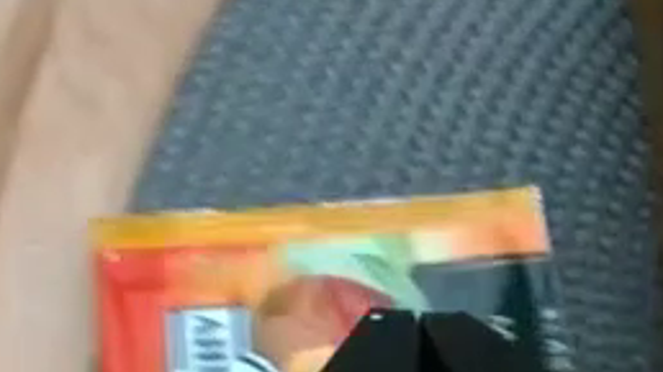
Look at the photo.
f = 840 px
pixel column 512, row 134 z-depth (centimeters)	16
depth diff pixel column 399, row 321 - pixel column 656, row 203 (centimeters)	-5
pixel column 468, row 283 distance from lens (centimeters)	14
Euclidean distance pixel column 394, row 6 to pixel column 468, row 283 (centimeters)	6
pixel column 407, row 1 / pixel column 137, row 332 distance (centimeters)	8
